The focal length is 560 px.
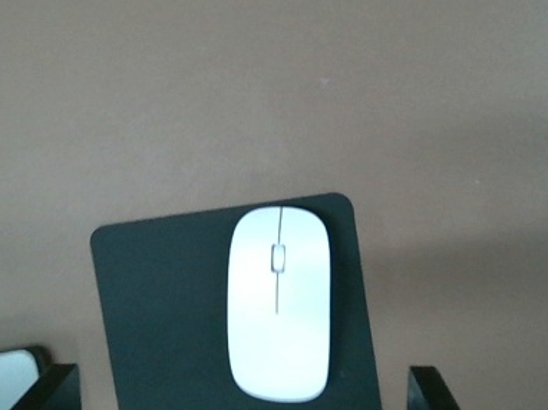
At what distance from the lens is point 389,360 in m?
0.325

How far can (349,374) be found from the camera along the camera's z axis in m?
0.327

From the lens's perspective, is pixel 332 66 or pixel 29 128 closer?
pixel 332 66

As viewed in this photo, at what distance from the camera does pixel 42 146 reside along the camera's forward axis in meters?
0.344

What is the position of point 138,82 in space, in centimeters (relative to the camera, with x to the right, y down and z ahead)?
(-8.1, -7.4, 33.2)

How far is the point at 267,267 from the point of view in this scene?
0.302 m

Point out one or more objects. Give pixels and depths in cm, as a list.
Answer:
- black mat (161, 323): 34.2 cm
- mouse (280, 306): 30.4 cm

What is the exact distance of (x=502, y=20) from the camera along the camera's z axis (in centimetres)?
29.9

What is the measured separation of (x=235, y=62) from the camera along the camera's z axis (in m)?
0.322

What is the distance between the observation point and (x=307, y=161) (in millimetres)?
321

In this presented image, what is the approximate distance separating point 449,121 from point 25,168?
25.8 centimetres

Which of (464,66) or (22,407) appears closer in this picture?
(22,407)

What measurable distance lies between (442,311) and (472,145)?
96 millimetres

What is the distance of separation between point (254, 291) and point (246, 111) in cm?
10.4

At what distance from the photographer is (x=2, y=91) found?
345 mm

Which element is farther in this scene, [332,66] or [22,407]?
[332,66]

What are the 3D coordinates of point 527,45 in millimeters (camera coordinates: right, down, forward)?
(138, -87, 298)

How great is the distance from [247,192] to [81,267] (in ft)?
0.380
